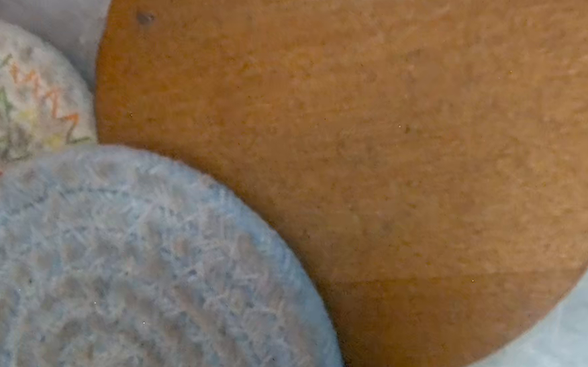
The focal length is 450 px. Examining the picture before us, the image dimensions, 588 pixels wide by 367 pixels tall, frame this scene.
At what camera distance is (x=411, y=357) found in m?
0.09

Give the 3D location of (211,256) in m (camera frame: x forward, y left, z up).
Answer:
(0.091, 0.016, -0.014)

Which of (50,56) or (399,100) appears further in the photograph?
(50,56)

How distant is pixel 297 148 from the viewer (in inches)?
3.67

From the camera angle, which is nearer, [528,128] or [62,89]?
[528,128]

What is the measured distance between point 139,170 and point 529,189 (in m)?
0.08

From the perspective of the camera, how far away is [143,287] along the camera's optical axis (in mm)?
96

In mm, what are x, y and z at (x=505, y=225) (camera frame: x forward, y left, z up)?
(84, -41, -8)

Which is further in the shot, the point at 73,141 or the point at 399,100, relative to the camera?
the point at 73,141

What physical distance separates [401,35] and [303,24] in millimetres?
19

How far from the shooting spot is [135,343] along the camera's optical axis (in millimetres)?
99

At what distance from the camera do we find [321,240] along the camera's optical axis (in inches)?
3.67

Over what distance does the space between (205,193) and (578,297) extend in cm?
8.0

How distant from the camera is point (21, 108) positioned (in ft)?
0.38

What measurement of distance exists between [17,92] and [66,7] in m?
0.02

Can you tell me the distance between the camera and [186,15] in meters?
0.10

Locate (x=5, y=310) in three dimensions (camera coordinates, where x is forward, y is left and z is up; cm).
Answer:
(10.7, 6.7, -2.8)

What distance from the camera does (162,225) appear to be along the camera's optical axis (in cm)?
9.3

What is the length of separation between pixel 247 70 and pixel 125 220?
3.8cm

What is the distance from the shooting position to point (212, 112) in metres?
0.10

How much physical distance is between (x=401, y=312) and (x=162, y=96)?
0.218 ft
